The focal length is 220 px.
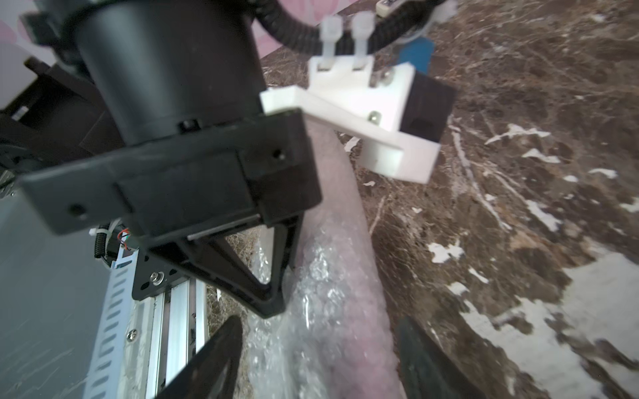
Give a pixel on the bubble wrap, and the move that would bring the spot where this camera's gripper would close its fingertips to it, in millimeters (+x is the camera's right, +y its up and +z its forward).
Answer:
(331, 303), offset (7, 2, 18)

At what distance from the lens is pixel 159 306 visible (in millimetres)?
224

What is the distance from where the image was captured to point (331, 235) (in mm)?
131

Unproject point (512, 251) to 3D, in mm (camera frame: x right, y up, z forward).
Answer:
(131, -32, 150)

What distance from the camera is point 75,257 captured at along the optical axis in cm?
30.4

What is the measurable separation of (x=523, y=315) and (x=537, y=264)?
0.108 ft

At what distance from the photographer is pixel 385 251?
0.177m

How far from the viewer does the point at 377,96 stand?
10.3 cm

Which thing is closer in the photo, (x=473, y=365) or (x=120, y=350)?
(x=473, y=365)

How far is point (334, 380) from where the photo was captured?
10.1 cm

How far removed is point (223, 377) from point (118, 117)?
3.42 inches

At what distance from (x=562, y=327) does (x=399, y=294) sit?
0.087 meters

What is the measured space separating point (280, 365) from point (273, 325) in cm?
1.8

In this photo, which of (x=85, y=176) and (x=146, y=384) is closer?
(x=85, y=176)

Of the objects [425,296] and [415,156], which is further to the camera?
[425,296]

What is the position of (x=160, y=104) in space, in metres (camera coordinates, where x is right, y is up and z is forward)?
(-0.046, 0.026, 0.065)

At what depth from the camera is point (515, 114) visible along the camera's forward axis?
0.195 meters

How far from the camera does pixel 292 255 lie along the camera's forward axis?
0.359 feet
